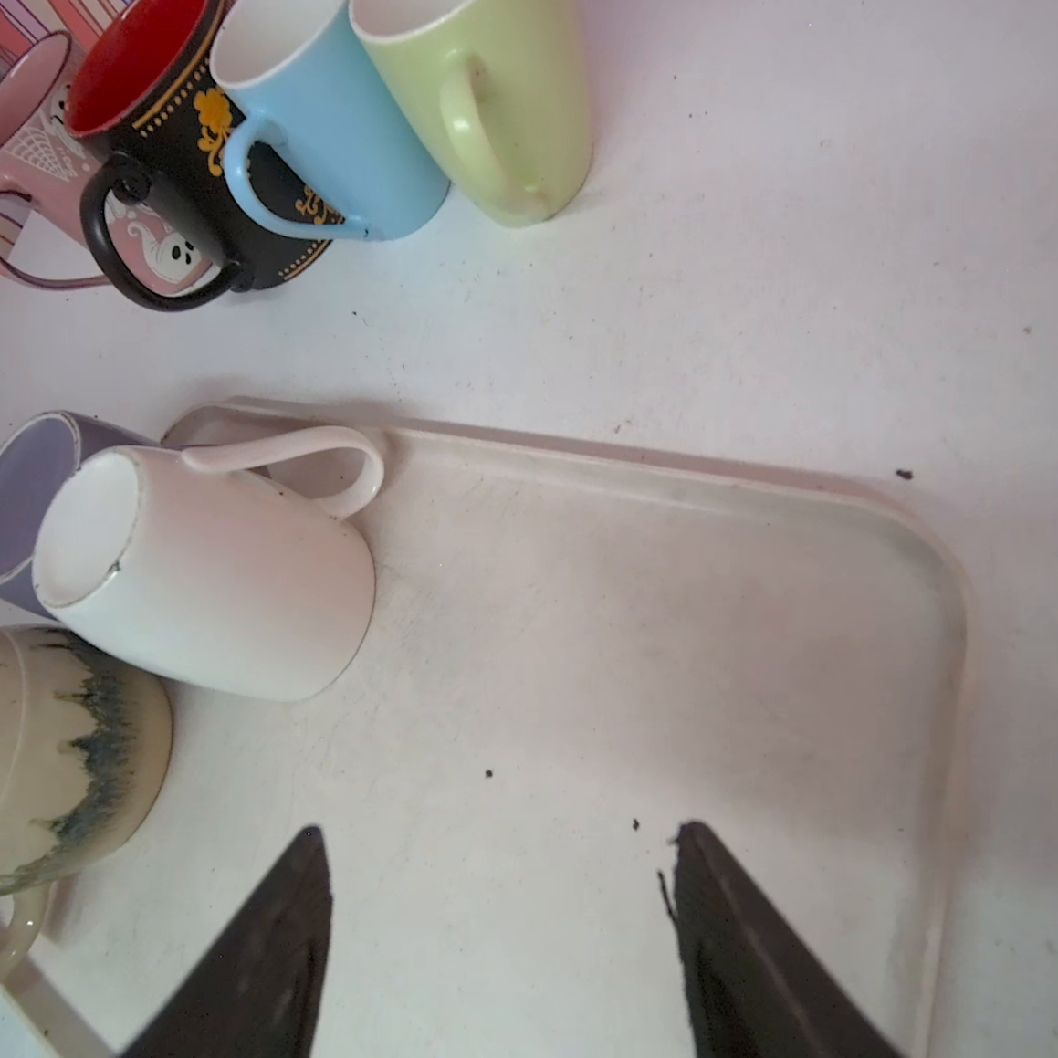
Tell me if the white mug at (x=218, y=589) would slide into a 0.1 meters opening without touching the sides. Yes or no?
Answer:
yes
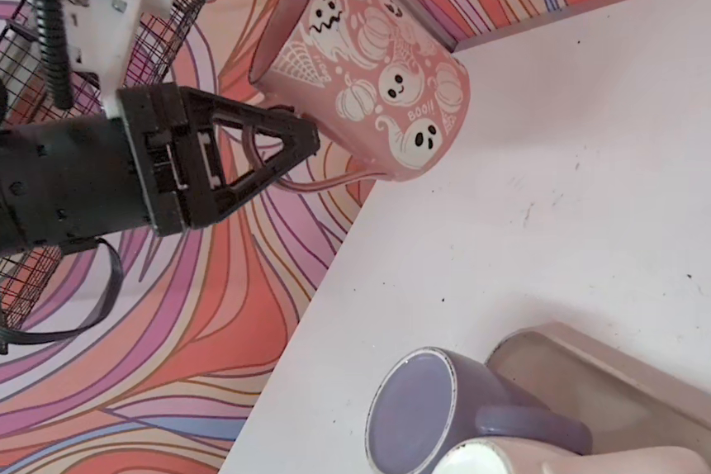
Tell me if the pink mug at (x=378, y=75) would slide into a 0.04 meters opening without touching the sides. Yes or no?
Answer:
no
